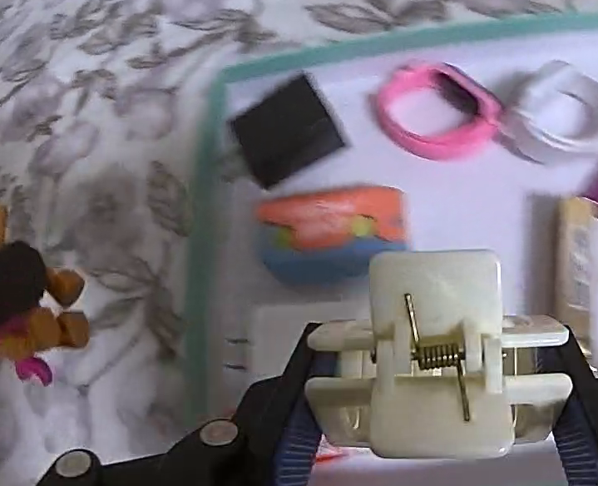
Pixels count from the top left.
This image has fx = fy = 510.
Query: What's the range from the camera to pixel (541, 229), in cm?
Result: 22.2 centimetres
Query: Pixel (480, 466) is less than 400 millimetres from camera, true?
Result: Yes
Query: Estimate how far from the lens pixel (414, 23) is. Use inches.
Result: 11.7 inches
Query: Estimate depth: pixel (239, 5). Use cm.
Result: 35.0 centimetres
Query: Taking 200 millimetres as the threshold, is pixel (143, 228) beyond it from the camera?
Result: Yes
